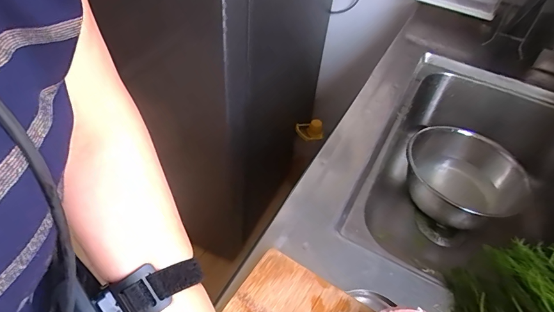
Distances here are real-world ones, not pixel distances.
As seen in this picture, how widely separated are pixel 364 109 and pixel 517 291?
0.414 metres

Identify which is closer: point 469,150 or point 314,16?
point 469,150

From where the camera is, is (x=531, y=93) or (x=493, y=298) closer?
(x=493, y=298)

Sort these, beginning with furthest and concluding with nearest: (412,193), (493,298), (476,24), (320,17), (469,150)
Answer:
(320,17) → (476,24) → (469,150) → (412,193) → (493,298)

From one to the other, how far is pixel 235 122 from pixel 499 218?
2.060 feet

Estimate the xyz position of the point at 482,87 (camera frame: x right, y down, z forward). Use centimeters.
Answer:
(50.7, -16.9, 87.4)

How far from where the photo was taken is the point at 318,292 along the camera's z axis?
0.403 meters

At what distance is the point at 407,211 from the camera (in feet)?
2.763

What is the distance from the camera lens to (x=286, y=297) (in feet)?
1.299

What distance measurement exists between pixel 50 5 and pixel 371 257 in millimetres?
420

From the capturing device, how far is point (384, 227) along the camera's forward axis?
915 millimetres

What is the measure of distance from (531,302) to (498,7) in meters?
0.957

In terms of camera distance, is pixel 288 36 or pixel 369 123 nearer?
pixel 369 123

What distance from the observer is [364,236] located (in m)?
0.506

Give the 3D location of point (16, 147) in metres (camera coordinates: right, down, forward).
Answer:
(-0.101, -0.003, 0.138)

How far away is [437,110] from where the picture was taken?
0.977 m

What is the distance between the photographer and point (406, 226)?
858 millimetres

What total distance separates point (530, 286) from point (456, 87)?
658 mm

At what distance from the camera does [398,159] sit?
34.87 inches

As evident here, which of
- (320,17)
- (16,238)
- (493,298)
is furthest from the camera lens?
(320,17)

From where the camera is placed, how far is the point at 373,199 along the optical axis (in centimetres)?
93.6

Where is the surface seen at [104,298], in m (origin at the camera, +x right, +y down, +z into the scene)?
(-0.132, 0.109, 0.271)

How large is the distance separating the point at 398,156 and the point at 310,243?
50.4cm
